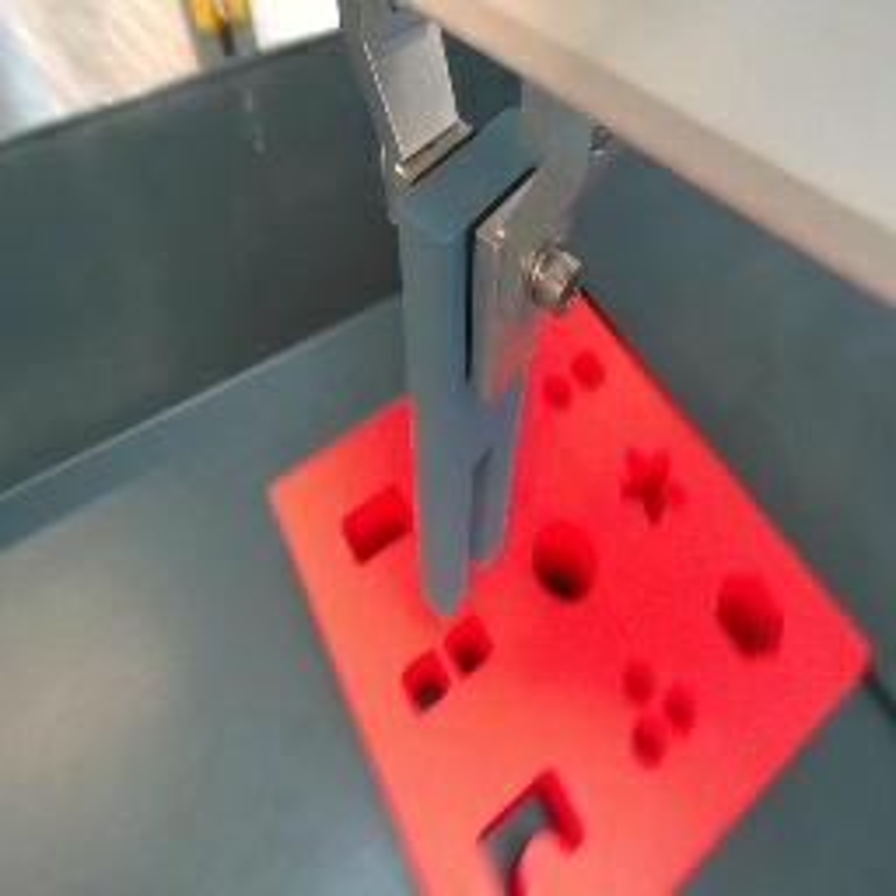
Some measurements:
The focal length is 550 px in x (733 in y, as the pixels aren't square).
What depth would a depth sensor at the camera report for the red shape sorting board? Approx. 0.269 m.
